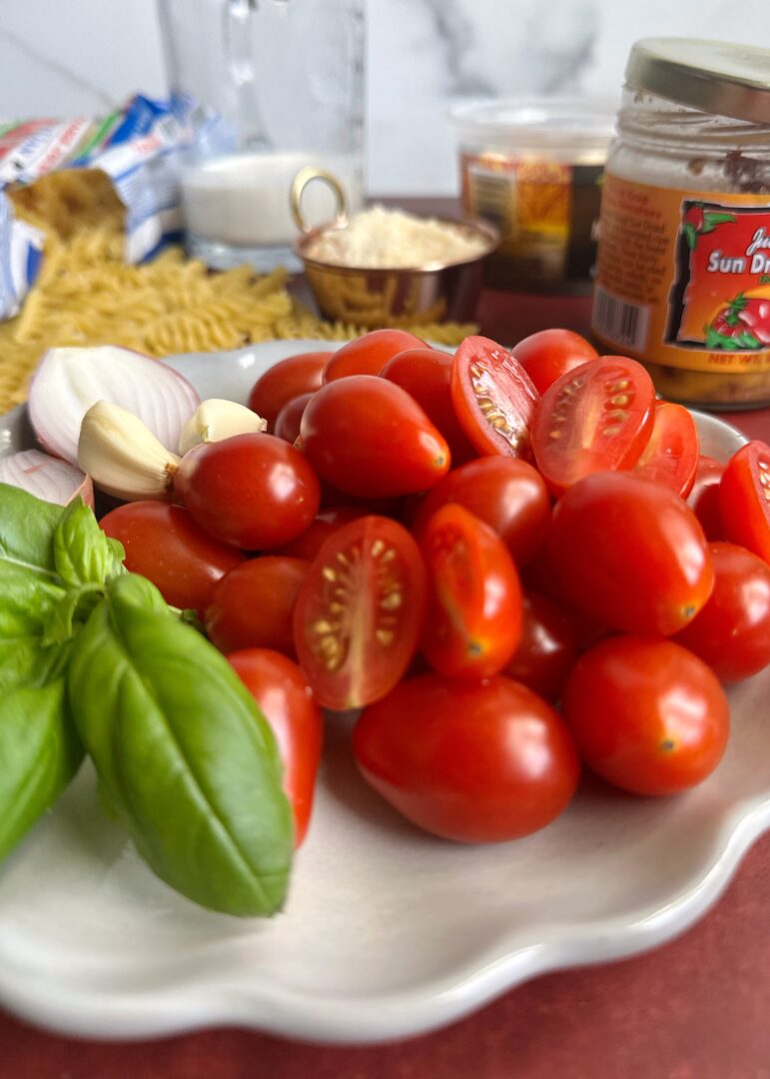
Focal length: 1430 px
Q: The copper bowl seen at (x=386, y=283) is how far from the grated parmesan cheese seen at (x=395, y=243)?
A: 3.0 cm.
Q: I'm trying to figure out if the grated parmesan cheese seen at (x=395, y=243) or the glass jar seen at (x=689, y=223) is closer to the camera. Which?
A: The glass jar.
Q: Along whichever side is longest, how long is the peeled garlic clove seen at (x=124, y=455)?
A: 2.7 cm.
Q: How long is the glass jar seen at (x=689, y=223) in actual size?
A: 10.3 cm.
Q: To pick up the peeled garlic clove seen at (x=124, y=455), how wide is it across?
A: 1.8 cm.
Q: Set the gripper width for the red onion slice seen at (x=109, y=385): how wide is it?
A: 4.3 cm.
